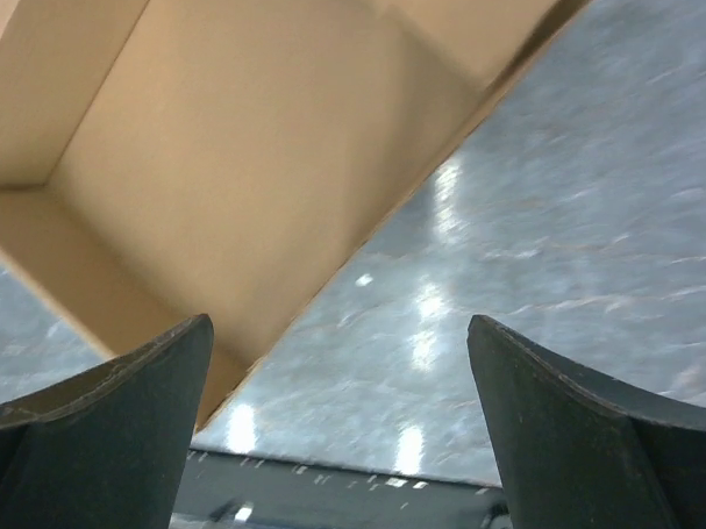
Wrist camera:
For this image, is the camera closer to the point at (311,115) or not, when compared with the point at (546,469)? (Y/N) N.
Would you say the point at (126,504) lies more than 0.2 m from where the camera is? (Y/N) N.
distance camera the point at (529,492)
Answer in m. 0.102
